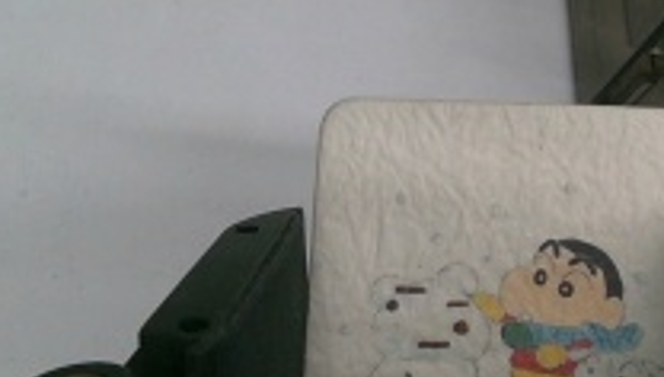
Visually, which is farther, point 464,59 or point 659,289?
point 464,59

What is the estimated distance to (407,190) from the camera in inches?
3.75

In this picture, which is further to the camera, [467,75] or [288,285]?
[467,75]

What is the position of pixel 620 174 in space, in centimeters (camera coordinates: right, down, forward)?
(3.9, -0.2, 9.0)

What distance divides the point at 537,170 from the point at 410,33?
0.140 meters

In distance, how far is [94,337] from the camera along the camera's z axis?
0.574ft

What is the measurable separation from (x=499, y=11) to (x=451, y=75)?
0.108 ft

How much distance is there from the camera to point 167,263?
0.184 meters

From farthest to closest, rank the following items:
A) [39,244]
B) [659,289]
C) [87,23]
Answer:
[87,23]
[39,244]
[659,289]

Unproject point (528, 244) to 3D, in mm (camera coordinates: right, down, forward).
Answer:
(26, 7, 89)

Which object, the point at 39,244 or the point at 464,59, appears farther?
the point at 464,59

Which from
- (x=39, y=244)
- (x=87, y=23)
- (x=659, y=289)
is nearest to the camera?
(x=659, y=289)

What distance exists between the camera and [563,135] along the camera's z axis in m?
0.093

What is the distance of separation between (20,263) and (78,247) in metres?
0.013

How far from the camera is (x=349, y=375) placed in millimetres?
89

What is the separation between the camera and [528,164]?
0.092 metres

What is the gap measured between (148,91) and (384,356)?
136mm

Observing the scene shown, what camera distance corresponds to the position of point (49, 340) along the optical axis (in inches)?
6.84

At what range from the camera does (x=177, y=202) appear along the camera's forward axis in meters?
0.191

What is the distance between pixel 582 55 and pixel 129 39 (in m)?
0.137

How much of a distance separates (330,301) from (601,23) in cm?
15.8

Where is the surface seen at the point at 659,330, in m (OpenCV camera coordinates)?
(0.042, 0.018, 0.083)

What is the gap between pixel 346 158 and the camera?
9.8 centimetres
